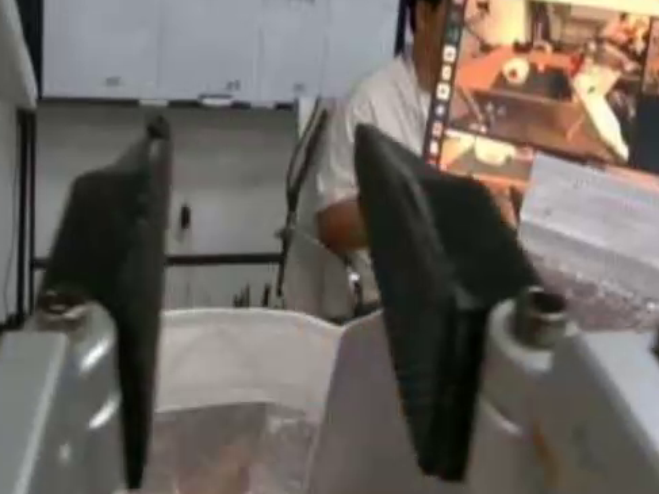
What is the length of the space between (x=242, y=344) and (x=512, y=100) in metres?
1.05

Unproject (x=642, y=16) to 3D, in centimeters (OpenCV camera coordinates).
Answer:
(52.1, -29.6, 118.6)

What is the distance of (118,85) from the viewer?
2550 millimetres

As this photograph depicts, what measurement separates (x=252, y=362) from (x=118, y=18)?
97.91 inches

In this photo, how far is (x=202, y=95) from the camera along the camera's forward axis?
2.73m

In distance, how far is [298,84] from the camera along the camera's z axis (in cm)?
297.3

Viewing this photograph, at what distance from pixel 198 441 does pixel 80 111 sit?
264.2 cm

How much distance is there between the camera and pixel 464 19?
126.8 cm

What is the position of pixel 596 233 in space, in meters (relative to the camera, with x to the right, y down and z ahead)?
(0.106, -0.005, 0.287)

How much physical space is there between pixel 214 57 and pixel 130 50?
364 mm

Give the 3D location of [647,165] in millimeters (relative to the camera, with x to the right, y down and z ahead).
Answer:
(514, -105, 1172)

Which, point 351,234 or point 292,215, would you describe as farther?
point 292,215

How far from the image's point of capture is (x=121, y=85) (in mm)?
2557

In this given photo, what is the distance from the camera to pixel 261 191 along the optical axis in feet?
10.35

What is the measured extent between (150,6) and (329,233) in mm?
1258

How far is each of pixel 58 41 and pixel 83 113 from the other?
11.94 inches

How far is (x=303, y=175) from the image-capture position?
2020mm

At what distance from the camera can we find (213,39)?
2.72 meters

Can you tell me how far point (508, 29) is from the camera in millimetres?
1249
